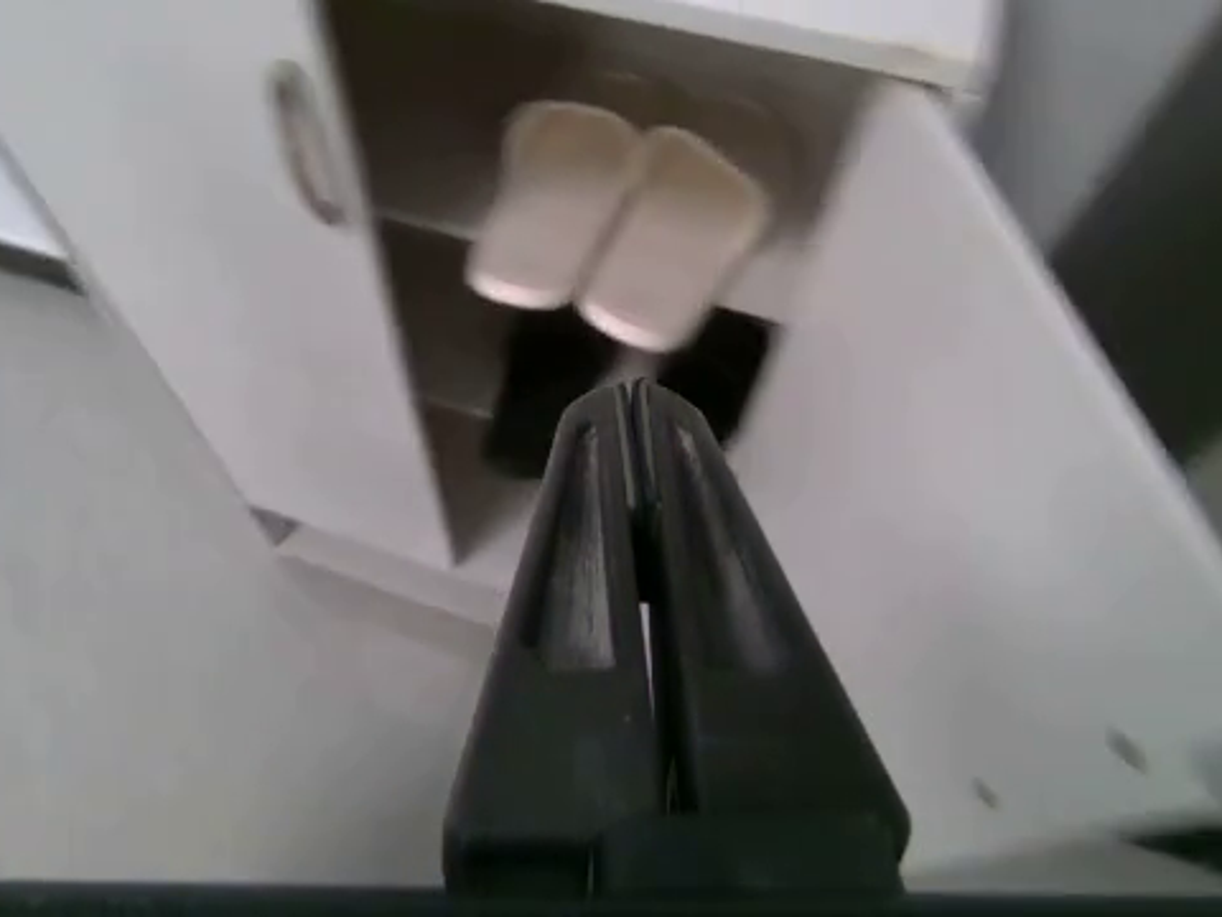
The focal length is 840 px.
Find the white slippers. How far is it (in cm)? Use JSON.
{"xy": [614, 217], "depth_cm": 55.2}
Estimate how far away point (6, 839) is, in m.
0.97
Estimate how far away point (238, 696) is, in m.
1.04
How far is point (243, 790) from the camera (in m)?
0.99
